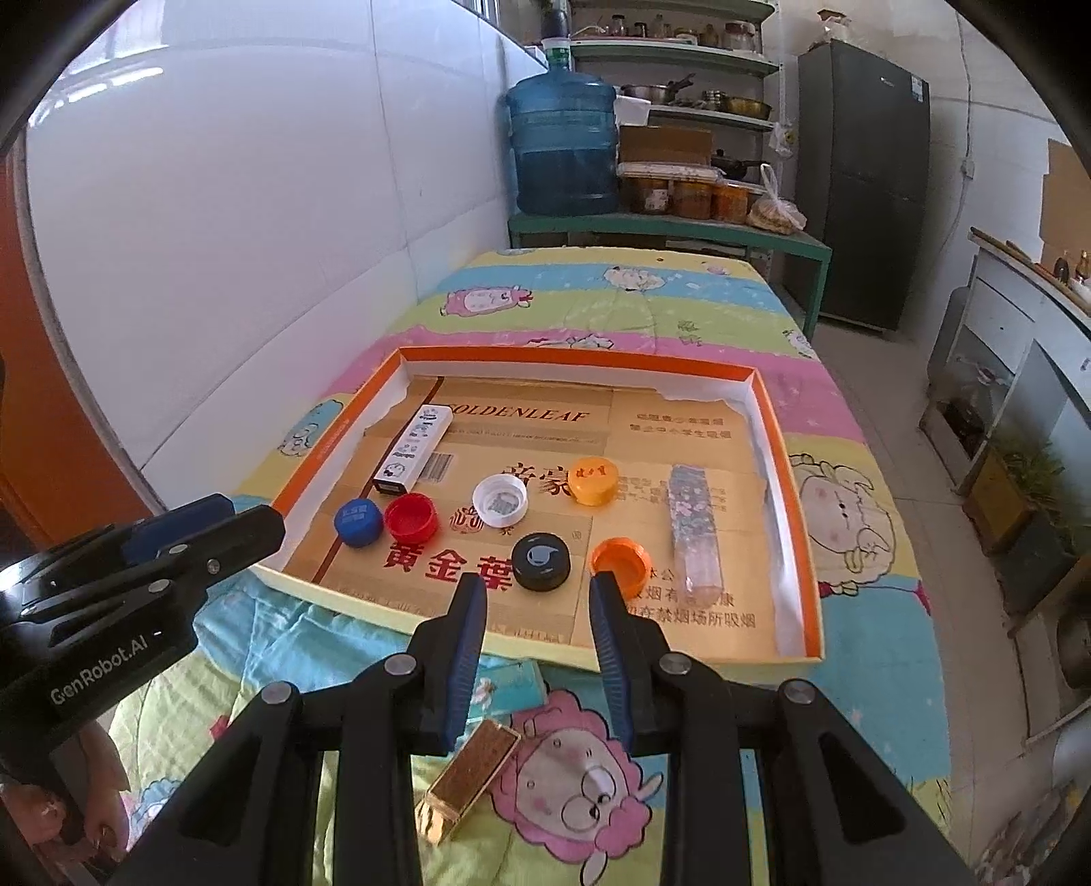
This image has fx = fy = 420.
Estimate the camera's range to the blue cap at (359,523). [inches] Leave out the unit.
9.1
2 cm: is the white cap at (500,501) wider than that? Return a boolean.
true
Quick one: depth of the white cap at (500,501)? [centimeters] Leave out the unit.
24.3
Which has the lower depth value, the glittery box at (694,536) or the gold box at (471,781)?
gold box
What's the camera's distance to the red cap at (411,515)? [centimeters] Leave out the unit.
24.1
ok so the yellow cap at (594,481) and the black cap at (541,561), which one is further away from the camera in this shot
yellow cap
